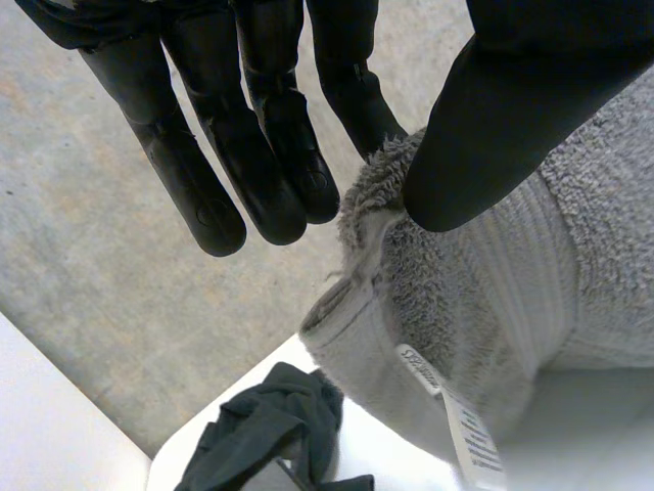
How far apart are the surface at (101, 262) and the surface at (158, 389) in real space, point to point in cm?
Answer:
24.0 cm.
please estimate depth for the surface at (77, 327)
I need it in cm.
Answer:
64.9 cm.
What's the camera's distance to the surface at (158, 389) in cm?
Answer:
69.7 cm.
